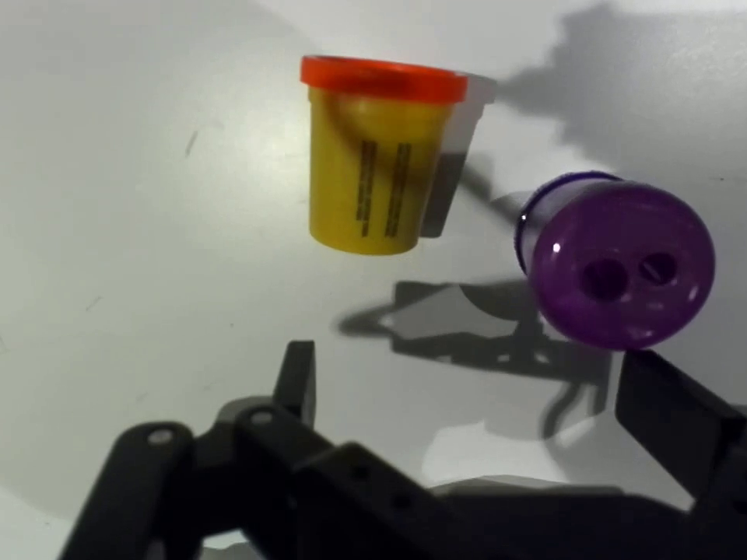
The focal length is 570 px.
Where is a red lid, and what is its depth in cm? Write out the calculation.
Pixel: (357, 76)
Edges: (301, 70), (466, 89)
Apparent size = √((466 - 301)² + (89 - 70)²) = 166 px
Real size ≈ 4.9 cm
Depth = focal length · real size / apparent size = 570 · 4.9 / 166 = 16.8 cm
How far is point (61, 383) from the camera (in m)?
0.26
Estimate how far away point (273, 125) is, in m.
0.21
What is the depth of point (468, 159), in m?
0.20
